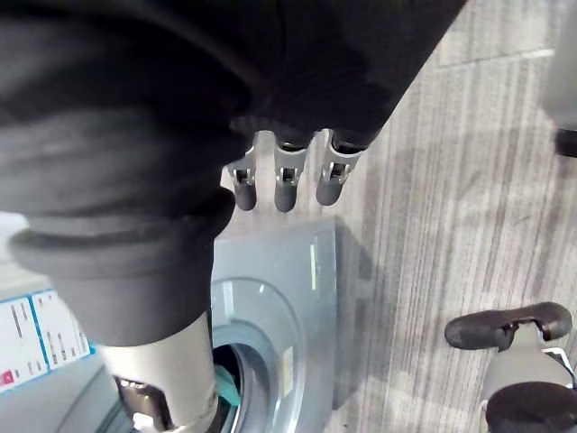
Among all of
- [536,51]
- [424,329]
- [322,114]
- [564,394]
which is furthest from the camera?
[424,329]

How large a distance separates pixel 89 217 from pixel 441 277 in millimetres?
603

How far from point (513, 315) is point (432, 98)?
41.4 centimetres

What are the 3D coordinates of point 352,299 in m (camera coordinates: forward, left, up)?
(0.631, -0.168, -0.168)

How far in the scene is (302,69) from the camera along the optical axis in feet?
0.192

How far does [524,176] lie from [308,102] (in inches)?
21.64

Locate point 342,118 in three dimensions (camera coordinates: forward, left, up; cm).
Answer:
(7.9, -1.8, 3.2)

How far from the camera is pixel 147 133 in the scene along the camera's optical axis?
43 millimetres

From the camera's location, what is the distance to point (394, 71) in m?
0.066

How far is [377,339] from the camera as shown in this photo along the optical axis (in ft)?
2.032

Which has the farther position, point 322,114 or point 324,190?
point 324,190

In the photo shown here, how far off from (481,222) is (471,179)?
0.257 feet

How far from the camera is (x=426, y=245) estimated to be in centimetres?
53.1

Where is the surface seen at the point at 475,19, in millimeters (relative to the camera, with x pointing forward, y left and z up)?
(433, -319, 341)

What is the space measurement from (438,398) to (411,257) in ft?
1.024

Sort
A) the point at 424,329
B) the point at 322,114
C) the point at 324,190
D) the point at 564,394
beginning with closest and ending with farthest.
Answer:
the point at 322,114
the point at 324,190
the point at 564,394
the point at 424,329

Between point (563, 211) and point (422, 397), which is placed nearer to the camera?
point (563, 211)

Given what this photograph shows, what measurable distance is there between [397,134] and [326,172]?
0.452m

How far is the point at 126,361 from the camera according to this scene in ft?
0.207

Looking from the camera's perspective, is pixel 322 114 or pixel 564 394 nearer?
pixel 322 114

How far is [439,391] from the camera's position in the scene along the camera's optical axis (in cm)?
57.1

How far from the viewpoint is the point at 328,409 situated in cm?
64.1

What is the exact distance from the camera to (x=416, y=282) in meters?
0.553
